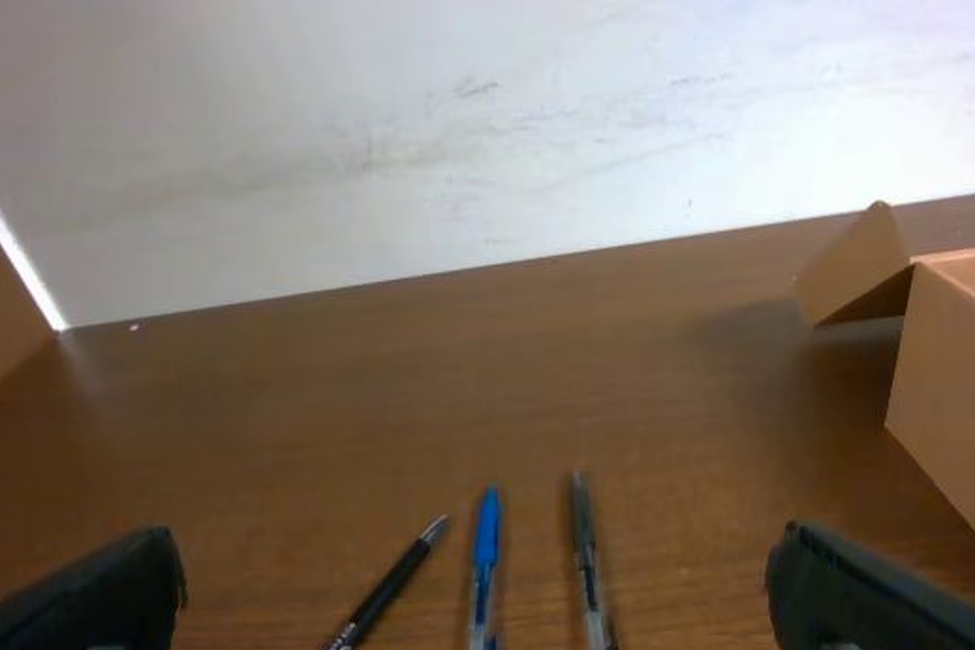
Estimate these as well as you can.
(1) Does the blue pen at x=479, y=619 fall inside a 0.09 metres radius around the gripper's fingertips? Yes or no?
Solution: no
(2) On which side of the black pen at x=359, y=622 do the gripper's jaws appear in the photo, left or right?
Solution: right
(3) In the image, which vertical direction moves the gripper away from the black pen at x=359, y=622?
Solution: up
